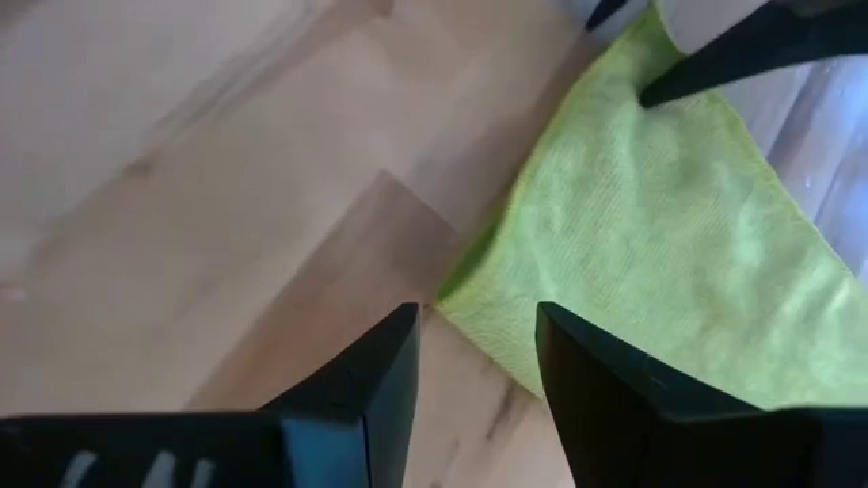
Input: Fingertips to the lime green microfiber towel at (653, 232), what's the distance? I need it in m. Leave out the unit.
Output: 0.10
